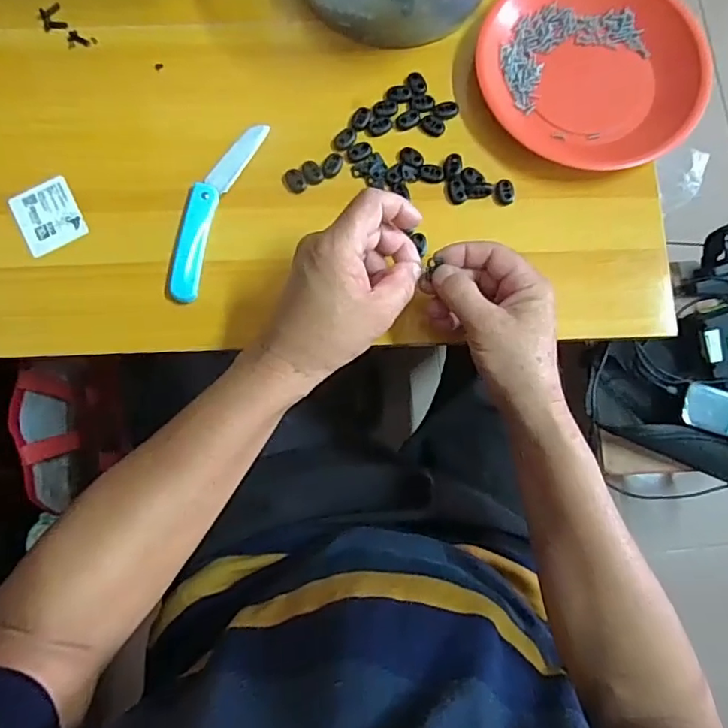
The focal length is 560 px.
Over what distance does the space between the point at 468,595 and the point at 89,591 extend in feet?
0.774

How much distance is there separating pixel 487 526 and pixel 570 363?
0.951ft

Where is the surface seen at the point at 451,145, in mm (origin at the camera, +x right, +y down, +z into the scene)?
(77, -190, 465)

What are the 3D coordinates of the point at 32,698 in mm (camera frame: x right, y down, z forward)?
(-159, 160, 289)

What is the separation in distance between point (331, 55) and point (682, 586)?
0.991 m

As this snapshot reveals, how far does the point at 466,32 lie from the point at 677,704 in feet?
1.755

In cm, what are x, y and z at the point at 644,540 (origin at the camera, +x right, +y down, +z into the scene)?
(49.4, 30.5, 96.8)

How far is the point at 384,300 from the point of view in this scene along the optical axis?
36.1 cm

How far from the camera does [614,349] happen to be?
70.2 cm

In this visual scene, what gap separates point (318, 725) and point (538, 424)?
0.215 metres

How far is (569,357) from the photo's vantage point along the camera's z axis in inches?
28.25

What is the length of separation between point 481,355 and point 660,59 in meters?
0.335

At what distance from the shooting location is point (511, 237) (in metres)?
0.473

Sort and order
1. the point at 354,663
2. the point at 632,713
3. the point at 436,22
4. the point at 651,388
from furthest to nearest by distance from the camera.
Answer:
the point at 651,388 → the point at 436,22 → the point at 632,713 → the point at 354,663

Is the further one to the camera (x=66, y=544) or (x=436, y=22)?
(x=436, y=22)

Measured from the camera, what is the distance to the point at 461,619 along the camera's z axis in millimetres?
362

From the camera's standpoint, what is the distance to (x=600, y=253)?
1.491 ft

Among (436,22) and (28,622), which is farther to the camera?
(436,22)

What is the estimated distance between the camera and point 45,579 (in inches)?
12.88

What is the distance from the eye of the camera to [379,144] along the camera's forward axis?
47.0 centimetres

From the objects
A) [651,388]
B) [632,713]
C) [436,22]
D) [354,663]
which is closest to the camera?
[354,663]

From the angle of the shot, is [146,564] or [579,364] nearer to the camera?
[146,564]

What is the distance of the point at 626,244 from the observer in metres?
0.446
